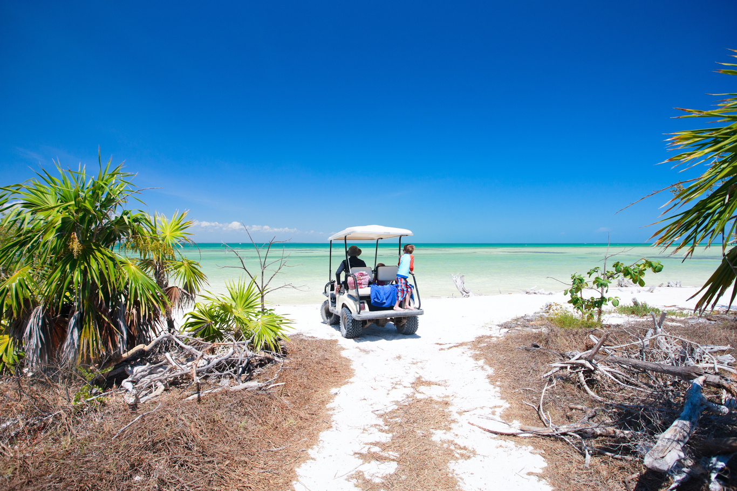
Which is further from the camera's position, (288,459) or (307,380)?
(307,380)

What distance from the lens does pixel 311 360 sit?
518 centimetres

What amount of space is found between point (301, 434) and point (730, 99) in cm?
419

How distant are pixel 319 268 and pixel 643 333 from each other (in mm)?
20563

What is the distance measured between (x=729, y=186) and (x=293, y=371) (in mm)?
4637

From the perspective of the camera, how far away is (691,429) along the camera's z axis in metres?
2.40

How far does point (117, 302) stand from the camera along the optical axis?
369 cm

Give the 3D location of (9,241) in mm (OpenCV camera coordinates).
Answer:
(-3485, -37, 3307)

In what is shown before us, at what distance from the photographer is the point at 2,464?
234 cm

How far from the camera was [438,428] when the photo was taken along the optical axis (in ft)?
11.2

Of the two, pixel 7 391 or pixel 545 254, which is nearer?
pixel 7 391

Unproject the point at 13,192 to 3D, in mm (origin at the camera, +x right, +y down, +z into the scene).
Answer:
(-3425, -516, 3289)

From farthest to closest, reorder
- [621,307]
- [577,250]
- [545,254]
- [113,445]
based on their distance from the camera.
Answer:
1. [577,250]
2. [545,254]
3. [621,307]
4. [113,445]

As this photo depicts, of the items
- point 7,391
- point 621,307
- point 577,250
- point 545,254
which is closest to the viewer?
point 7,391

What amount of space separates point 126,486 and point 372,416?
216 centimetres

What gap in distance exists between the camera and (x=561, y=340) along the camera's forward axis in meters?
5.36

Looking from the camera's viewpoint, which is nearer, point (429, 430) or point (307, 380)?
point (429, 430)

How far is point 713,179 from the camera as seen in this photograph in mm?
2092

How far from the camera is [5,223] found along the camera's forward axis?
3.15 metres

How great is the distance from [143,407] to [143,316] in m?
1.13

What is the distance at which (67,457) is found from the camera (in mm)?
2475

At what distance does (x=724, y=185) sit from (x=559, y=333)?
4.21 meters

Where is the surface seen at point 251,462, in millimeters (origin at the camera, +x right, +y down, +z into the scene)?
(-947, 1762, 2762)
